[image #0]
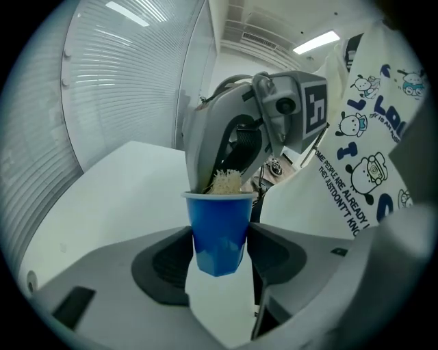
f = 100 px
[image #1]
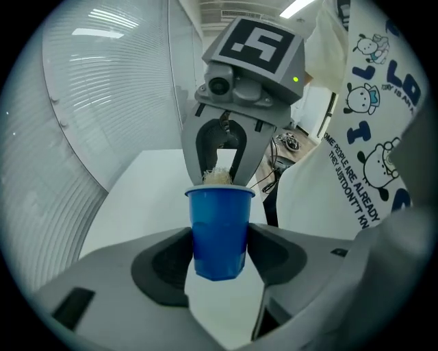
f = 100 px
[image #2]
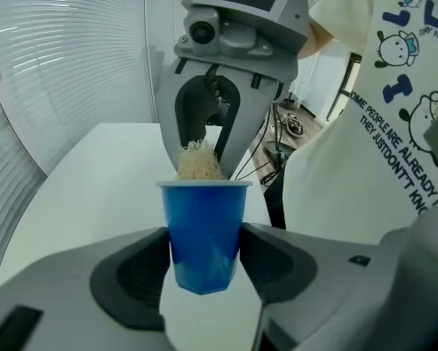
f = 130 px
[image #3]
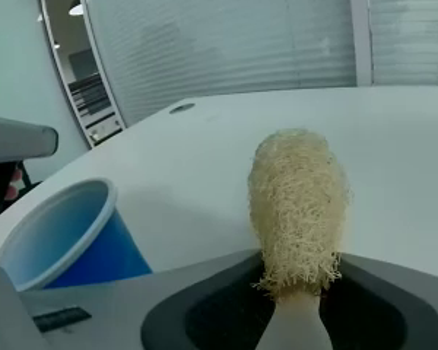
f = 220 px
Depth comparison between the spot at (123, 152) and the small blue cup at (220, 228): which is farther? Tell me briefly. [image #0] the spot at (123, 152)
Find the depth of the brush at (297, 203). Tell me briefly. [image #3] Depth: 0.09 metres.
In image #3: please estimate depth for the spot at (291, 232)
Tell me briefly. I'd say 0.09 metres.
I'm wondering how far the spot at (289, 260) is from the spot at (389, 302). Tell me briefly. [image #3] Best guess: 0.04 metres.
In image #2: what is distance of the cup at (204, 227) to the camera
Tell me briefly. About 0.08 metres.
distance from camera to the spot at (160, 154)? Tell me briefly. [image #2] It's roughly 0.34 metres from the lens.
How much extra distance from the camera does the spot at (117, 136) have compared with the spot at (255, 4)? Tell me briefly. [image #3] That's about 0.11 metres.
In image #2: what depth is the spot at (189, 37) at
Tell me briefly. Depth: 0.07 metres.
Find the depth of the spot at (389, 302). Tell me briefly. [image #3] It's roughly 0.05 metres from the lens.
